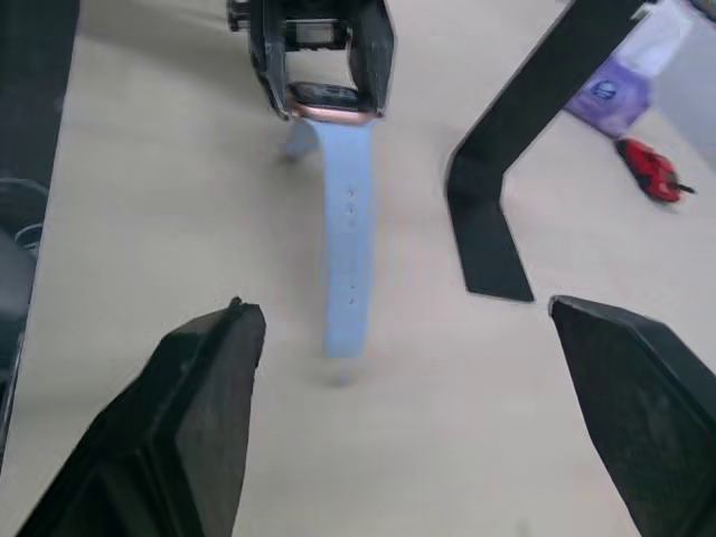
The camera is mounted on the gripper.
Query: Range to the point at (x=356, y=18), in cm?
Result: 21.7
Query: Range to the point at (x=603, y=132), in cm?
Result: 54.9
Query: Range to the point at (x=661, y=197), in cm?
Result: 49.2
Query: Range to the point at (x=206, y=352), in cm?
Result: 6.9
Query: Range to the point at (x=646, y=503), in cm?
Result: 6.9
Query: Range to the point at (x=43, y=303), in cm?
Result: 17.7
